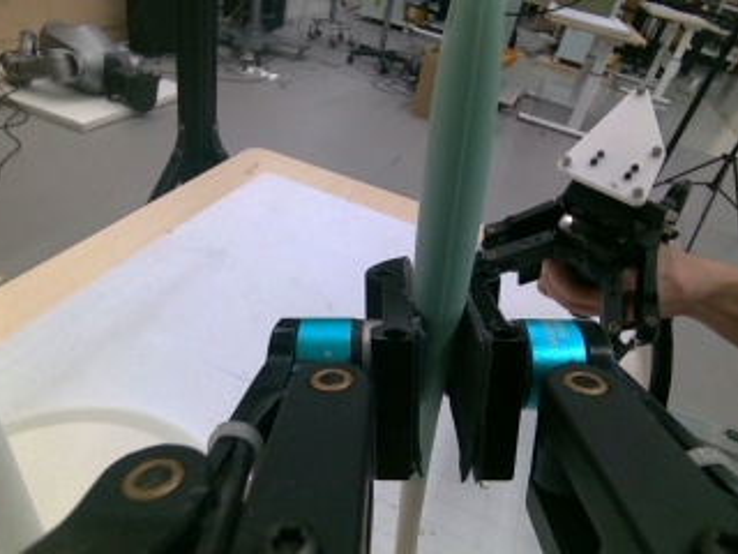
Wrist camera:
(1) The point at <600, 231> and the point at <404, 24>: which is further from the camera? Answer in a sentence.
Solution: Of the point at <600, 231> and the point at <404, 24>, the more distant from the viewpoint is the point at <404, 24>.
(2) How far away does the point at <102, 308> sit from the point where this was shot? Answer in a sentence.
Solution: The point at <102, 308> lies at roughly 43 cm from the camera.
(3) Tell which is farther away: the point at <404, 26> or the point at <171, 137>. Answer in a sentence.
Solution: Looking at the point at <404, 26> and the point at <171, 137>, the one further back is the point at <404, 26>.
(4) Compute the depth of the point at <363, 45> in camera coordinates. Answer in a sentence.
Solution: Along the camera's viewing axis, the point at <363, 45> is 392 cm out.
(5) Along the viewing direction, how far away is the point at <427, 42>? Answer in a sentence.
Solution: Seen from the camera, the point at <427, 42> lies at a depth of 434 cm.
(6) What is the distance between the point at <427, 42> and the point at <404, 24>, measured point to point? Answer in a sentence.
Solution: The distance from the point at <427, 42> to the point at <404, 24> is 26 cm.
